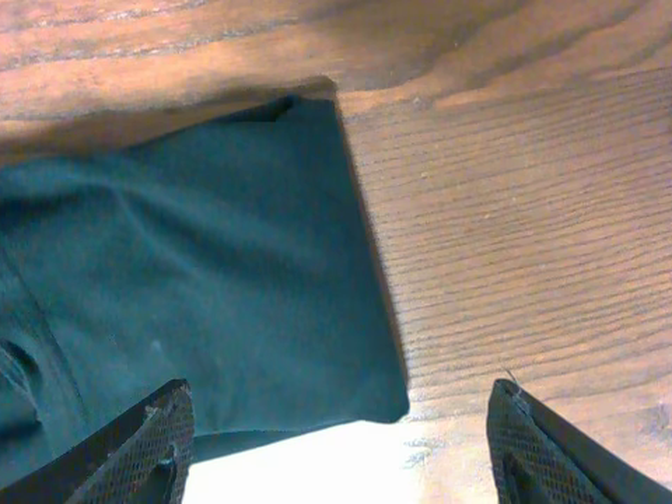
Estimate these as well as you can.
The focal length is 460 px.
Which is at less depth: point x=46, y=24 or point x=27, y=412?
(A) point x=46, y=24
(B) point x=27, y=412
(A)
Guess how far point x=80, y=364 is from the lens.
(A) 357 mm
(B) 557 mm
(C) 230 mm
(C)
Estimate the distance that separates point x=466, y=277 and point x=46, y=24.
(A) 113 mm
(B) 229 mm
(B)
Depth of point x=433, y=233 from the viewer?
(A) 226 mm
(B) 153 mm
(A)
